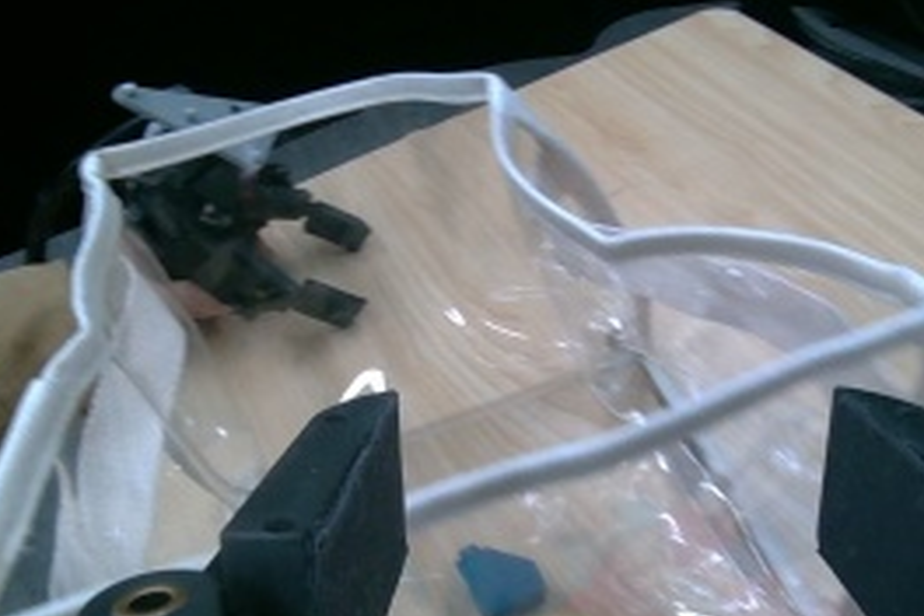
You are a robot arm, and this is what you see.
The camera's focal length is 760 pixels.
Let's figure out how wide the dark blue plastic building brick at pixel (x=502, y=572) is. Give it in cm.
3.1cm
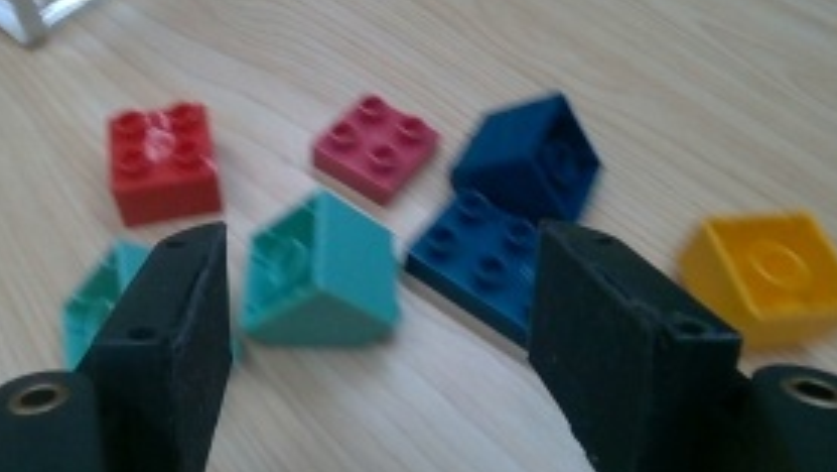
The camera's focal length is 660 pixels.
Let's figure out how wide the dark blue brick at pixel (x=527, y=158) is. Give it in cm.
4.0cm
